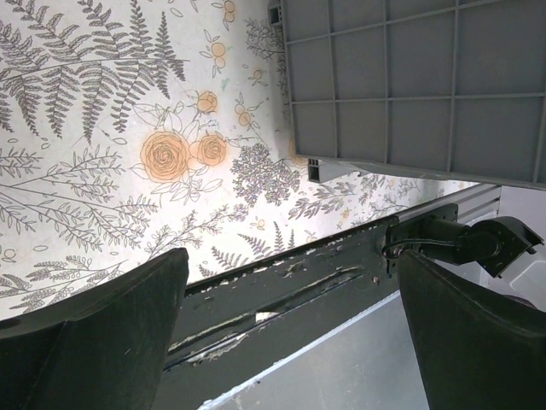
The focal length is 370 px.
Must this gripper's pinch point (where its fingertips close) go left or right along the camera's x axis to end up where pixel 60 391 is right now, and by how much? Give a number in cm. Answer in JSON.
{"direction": "left", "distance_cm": 4.9}

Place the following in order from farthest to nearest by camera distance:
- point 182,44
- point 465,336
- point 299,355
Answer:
point 299,355, point 182,44, point 465,336

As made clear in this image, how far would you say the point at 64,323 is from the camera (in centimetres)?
7.7

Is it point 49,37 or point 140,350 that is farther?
point 49,37

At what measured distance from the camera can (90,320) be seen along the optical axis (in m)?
0.083

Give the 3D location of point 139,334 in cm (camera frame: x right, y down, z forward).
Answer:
(-3.8, 3.7, 10.7)

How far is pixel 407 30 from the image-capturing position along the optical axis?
23.3cm

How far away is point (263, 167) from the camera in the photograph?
0.357 meters

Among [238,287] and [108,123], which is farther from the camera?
[238,287]

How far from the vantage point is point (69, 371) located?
0.246 feet

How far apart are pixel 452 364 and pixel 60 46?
27.6 centimetres

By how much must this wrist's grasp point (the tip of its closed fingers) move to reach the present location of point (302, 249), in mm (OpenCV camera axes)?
(25, 30, 263)

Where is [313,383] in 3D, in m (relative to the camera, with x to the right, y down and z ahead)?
(0.052, 0.229, 0.462)

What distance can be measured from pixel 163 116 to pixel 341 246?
263mm

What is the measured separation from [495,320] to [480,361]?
0.039 ft

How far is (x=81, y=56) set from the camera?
25.1 centimetres

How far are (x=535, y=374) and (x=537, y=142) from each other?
17.2cm

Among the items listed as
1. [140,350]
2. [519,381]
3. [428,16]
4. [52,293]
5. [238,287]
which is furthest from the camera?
[238,287]

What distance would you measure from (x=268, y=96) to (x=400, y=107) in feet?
0.450

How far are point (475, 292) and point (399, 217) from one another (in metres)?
0.448

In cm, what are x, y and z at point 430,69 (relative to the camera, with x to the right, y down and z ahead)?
(10.1, -8.6, 22.7)

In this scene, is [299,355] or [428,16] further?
[299,355]

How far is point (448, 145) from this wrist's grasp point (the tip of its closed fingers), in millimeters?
145

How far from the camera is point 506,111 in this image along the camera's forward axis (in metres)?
0.197

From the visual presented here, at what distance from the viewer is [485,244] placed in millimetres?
456

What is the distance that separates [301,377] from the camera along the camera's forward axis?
0.445m

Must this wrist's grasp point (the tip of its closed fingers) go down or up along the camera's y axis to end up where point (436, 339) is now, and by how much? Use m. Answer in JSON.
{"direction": "down", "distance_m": 0.020}
